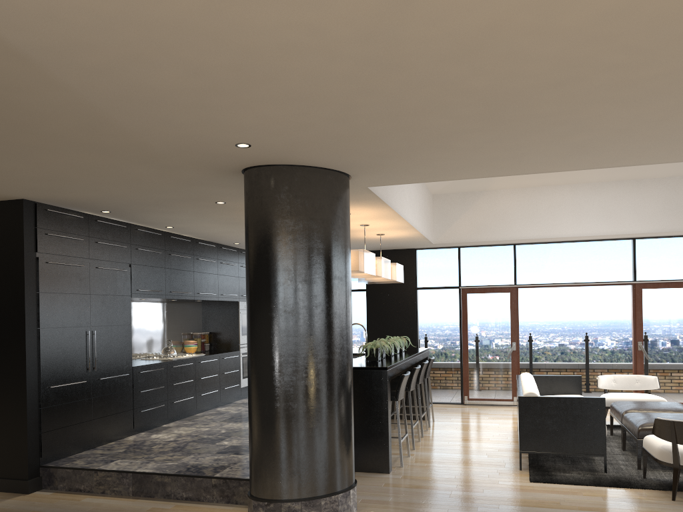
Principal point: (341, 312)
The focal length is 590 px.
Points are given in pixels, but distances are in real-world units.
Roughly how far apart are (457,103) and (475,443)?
4.96 metres

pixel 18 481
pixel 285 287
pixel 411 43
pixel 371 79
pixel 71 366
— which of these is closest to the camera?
pixel 411 43

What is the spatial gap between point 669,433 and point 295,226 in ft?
11.7

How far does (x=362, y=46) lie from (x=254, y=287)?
231 cm

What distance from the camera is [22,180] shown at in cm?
475

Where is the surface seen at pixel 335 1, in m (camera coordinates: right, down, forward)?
(-0.02, -1.12, 2.12)

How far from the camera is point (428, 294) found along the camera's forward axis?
1037 centimetres

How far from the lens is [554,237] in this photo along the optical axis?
9.21 metres

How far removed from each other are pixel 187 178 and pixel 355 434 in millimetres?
2964

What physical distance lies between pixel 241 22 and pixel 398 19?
604 millimetres

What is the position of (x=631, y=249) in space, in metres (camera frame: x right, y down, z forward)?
(4.66, -1.02, 9.47)

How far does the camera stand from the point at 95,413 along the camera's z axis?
6306 mm

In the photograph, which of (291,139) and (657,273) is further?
(657,273)

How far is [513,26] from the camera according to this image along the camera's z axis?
2.33 metres

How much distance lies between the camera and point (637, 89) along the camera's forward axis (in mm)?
3032

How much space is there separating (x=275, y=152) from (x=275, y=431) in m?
2.02

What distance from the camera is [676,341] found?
9.23m

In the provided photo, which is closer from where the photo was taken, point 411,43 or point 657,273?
point 411,43

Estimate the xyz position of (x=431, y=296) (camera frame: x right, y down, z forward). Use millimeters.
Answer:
(1590, -283, 10359)

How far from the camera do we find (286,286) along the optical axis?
174 inches

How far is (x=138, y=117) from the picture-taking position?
3.31m

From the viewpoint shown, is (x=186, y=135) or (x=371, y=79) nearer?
(x=371, y=79)

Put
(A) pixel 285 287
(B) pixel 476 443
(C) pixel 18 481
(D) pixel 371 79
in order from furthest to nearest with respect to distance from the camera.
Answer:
(B) pixel 476 443
(C) pixel 18 481
(A) pixel 285 287
(D) pixel 371 79
